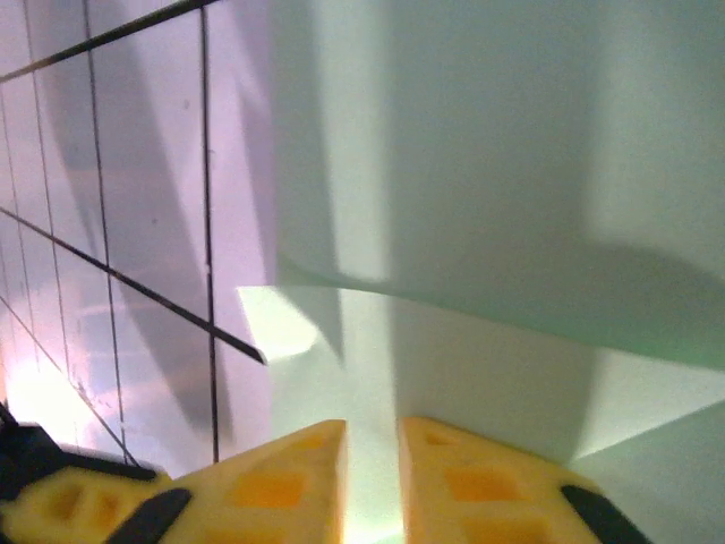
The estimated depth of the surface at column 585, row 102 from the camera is 6.4 centimetres.
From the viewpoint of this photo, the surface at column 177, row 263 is 16.2 centimetres away.
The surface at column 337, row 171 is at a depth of 10.0 centimetres.
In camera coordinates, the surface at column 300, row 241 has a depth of 11.2 centimetres.
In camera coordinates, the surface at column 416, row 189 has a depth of 8.6 centimetres.
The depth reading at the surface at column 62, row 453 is 14.0 centimetres.
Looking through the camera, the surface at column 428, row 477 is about 6.6 centimetres away.
